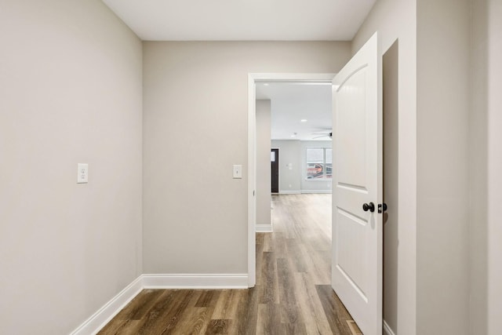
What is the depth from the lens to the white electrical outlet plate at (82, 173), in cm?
176.7
